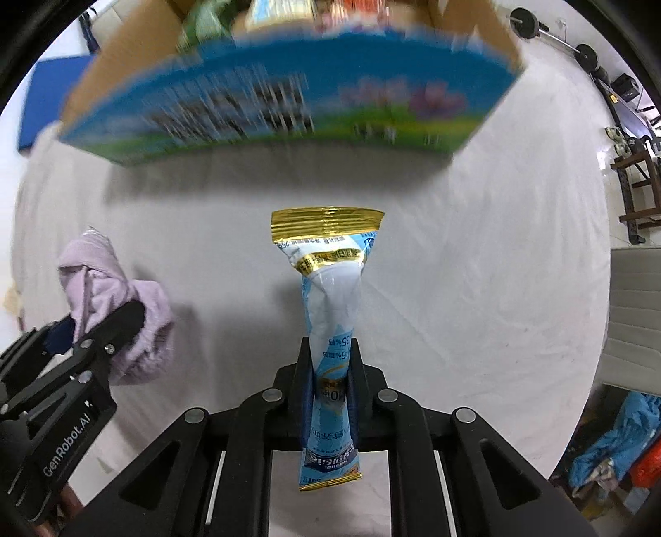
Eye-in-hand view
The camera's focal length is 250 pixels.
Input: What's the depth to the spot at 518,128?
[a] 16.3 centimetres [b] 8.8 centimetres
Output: [a]
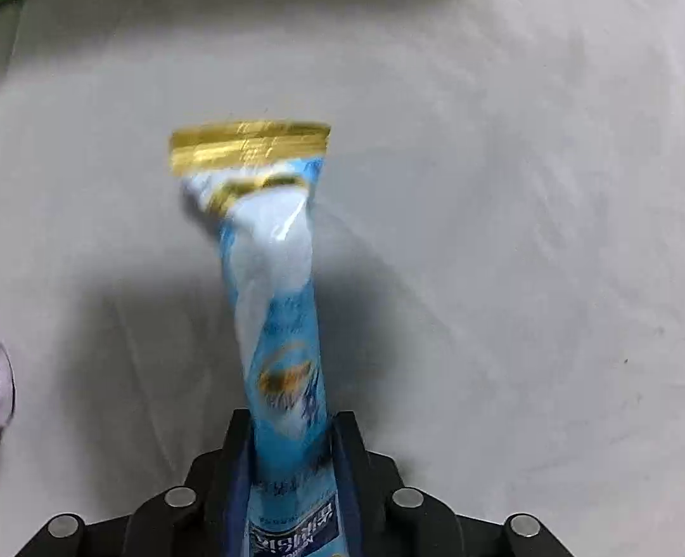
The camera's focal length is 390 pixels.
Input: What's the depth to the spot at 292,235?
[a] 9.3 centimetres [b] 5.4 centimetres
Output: [a]
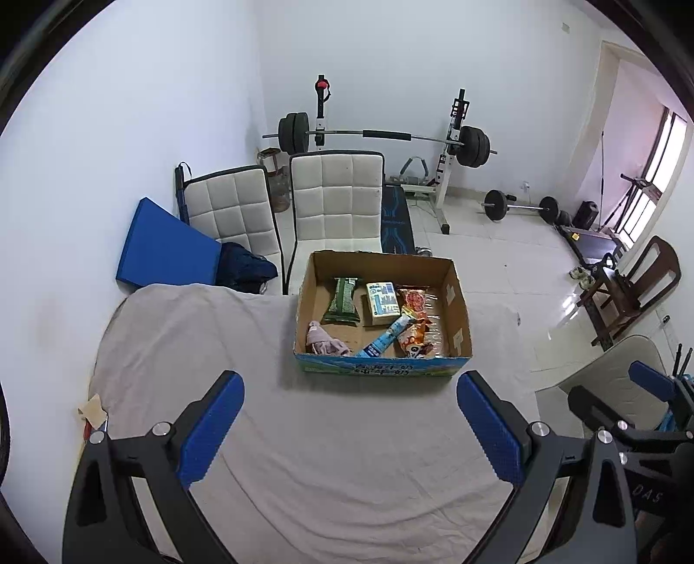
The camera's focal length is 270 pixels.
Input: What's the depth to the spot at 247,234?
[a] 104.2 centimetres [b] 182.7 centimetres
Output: [a]
